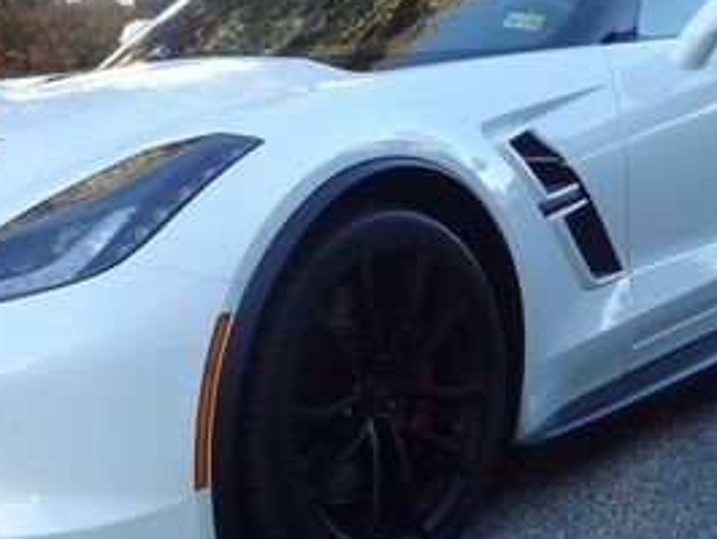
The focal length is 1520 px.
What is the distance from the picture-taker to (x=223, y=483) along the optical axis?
2.46m

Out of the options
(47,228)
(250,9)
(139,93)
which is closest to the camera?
(47,228)

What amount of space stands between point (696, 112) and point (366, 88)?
0.89 meters

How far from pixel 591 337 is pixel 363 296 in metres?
0.64

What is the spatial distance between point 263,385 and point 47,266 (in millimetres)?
399

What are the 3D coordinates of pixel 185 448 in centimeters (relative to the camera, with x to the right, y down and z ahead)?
(-28, 28, 241)

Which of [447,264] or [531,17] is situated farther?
[531,17]

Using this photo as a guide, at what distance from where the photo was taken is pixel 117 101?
303cm

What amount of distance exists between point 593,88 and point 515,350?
0.60 meters

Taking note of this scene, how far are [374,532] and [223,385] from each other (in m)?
0.47

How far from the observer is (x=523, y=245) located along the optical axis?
2.96 meters

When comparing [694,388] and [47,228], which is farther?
[694,388]

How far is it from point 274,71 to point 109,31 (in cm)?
637

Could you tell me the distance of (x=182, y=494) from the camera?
7.91 ft

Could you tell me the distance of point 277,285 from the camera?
253cm

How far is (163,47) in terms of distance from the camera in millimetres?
3898

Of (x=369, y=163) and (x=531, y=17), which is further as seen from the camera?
(x=531, y=17)

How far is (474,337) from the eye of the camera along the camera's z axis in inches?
113

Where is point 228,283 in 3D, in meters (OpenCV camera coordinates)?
(-0.21, 0.02, 2.45)

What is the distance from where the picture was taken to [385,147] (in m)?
2.74

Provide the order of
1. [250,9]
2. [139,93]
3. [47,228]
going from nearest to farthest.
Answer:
[47,228] < [139,93] < [250,9]

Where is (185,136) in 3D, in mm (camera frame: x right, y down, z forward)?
(-304, -232, 2667)

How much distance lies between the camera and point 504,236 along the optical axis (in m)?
2.94
